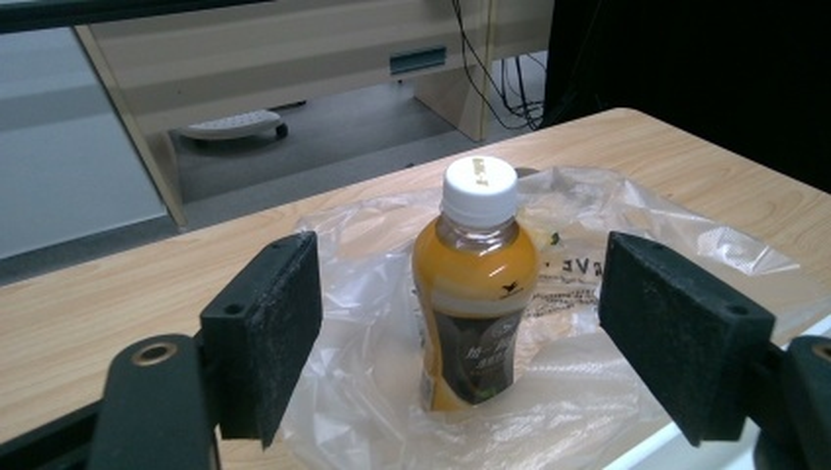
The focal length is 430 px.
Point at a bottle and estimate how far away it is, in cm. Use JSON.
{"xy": [475, 249], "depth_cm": 17.5}
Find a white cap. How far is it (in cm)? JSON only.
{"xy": [481, 177], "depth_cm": 16.8}
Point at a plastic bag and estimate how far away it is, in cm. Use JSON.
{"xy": [579, 402], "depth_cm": 17.2}
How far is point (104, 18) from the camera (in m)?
0.768
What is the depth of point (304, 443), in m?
0.177
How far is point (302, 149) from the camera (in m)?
1.754
